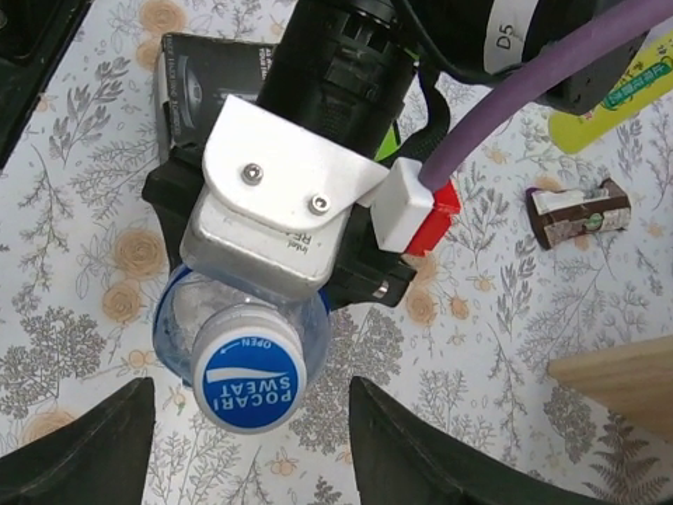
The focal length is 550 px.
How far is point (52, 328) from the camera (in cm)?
38.3
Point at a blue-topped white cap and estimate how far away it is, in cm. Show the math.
Location: (250, 380)
Endpoints: (237, 306), (258, 432)
Size in the image = √((258 − 237)² + (432 − 306)²) = 128 px
True size ≈ 3.4 cm
Distance = focal length × true size ÷ size in the image = 550 × 3.4 ÷ 128 = 14.6 cm
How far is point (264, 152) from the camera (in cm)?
15.1
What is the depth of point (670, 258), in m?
0.580
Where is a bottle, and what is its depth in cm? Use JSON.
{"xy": [247, 352], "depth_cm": 13.7}
